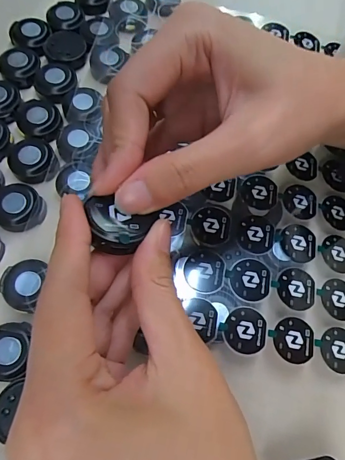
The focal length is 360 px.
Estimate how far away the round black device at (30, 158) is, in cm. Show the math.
Endpoints: (7, 161), (58, 161)
True span ~ 3.4 cm
Apparent span = 58 - 7 = 51 px
Distance from the camera = focal length * true span / apparent span = 360 * 3.4 / 51 = 24.0 cm
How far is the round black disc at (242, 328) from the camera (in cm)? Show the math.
Endpoints: (244, 307), (244, 354)
True span ~ 2.6 cm
Apparent span = 354 - 307 = 47 px
Distance from the camera = focal length * true span / apparent span = 360 * 2.6 / 47 = 19.9 cm
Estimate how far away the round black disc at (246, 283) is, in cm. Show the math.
Endpoints: (249, 258), (249, 302)
True span ~ 2.6 cm
Apparent span = 302 - 258 = 44 px
Distance from the camera = focal length * true span / apparent span = 360 * 2.6 / 44 = 21.3 cm
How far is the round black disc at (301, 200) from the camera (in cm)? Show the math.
Endpoints: (299, 184), (299, 219)
True span ~ 2.2 cm
Apparent span = 219 - 184 = 35 px
Distance from the camera = focal length * true span / apparent span = 360 * 2.2 / 35 = 22.6 cm
